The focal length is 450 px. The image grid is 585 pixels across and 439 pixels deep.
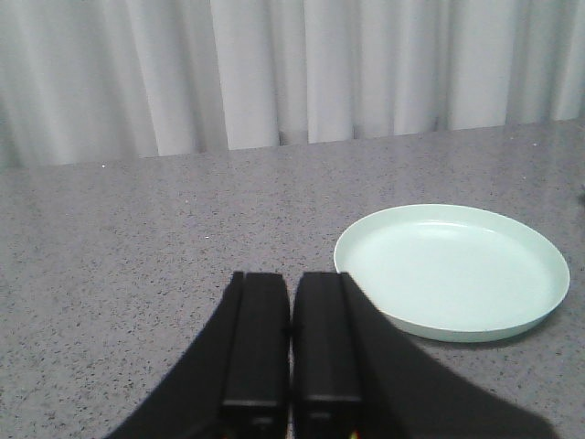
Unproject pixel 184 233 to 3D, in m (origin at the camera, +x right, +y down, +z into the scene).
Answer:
(-0.120, 0.038, 0.494)

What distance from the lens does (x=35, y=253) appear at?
48.4 cm

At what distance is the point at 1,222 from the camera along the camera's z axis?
0.562 m

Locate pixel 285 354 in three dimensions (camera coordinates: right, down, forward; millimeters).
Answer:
(-1, 29, 84)

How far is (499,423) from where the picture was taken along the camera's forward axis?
61 millimetres

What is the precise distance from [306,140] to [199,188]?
8.97 inches

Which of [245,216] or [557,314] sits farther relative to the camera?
[245,216]

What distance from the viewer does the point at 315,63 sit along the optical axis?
676mm

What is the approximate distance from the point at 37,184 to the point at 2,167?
128mm

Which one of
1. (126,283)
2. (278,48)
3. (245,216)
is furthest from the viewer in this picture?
(278,48)

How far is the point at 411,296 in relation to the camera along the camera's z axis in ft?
1.189

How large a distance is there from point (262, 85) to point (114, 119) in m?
0.251

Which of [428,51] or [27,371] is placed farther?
[428,51]

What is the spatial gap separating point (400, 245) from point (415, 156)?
0.244 m

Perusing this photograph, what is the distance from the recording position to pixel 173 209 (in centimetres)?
55.1

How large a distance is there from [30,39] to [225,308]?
71.5 centimetres

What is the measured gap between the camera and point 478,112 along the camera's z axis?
72.8 cm

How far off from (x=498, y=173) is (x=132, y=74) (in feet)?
1.786

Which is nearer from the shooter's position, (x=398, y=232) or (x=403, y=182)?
(x=398, y=232)

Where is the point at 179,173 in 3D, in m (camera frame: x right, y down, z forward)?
(-0.167, -0.038, 0.658)

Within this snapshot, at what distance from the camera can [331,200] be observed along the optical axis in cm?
53.6

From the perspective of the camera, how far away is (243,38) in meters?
0.662

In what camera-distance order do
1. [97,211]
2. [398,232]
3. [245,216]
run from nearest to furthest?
[398,232]
[245,216]
[97,211]
